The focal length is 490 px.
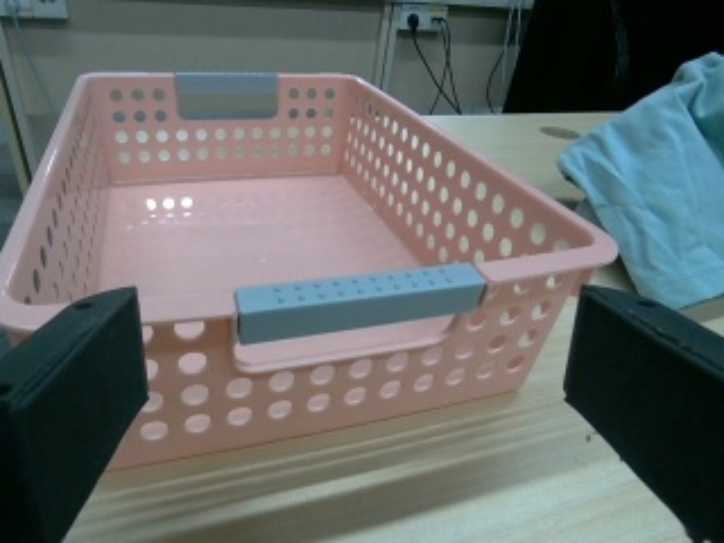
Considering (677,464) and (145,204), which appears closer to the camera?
(677,464)

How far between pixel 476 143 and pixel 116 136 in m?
0.373

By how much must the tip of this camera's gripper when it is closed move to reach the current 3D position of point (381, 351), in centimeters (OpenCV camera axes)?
(0.7, 2.2, 6.3)

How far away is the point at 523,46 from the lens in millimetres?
1583

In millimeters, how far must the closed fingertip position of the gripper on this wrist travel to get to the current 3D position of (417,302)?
43

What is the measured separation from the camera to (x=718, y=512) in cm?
6.9

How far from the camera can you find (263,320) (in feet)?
0.442

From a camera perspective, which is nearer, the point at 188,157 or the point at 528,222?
the point at 528,222

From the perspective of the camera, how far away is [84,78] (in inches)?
12.55

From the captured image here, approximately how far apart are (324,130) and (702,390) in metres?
0.373

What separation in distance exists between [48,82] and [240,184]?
4.504 ft

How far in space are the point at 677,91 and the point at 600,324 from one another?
1.115 feet

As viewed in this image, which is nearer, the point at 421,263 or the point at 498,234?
the point at 498,234

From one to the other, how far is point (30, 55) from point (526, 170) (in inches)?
57.92

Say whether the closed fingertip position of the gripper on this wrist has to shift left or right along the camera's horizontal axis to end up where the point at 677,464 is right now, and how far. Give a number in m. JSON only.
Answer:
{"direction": "right", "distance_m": 0.046}

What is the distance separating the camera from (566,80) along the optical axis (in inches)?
59.87

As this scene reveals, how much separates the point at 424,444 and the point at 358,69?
1.705 metres

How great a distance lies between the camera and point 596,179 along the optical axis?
14.00 inches

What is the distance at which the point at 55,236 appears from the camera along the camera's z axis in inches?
7.13

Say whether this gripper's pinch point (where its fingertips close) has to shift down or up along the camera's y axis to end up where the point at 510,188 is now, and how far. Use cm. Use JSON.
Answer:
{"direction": "up", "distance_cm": 4.6}

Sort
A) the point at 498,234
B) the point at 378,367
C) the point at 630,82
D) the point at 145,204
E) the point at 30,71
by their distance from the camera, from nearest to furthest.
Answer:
the point at 378,367 → the point at 498,234 → the point at 145,204 → the point at 30,71 → the point at 630,82

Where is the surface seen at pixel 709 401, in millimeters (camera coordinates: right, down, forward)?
(47, 18, 71)

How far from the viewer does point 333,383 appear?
18.1 cm

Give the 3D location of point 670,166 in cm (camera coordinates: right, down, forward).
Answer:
(19.8, -6.8, 33.4)

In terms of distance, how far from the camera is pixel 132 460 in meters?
0.169

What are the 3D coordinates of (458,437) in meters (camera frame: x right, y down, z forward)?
(0.040, 0.069, 0.208)

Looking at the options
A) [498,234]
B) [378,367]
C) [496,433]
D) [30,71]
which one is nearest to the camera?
[378,367]
